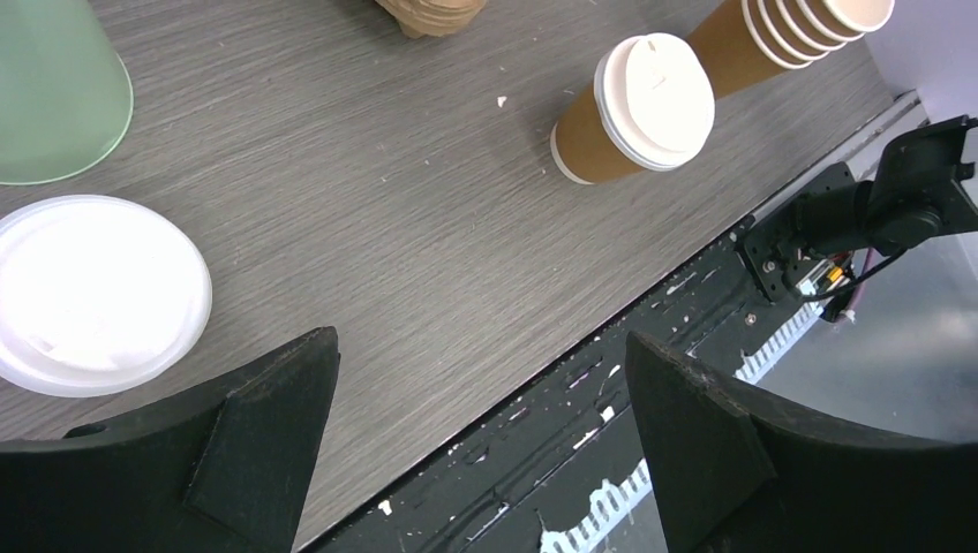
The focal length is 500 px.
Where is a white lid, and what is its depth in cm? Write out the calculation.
Pixel: (103, 270)
Endpoints: (105, 197), (105, 393)
Span in pixels = 393 - 197 = 196 px
True span ≈ 9.0 cm
Depth = focal length · true span / span in pixels = 500 · 9.0 / 196 = 23.0 cm
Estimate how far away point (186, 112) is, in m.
0.296
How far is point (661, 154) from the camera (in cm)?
31.9
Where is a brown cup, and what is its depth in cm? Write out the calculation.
Pixel: (592, 158)
Endpoints: (568, 109), (610, 180)
Span in pixels = √((610 - 568)² + (180 - 109)²) = 82 px
True span ≈ 6.0 cm
Depth = focal length · true span / span in pixels = 500 · 6.0 / 82 = 36.6 cm
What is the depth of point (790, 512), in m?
0.069
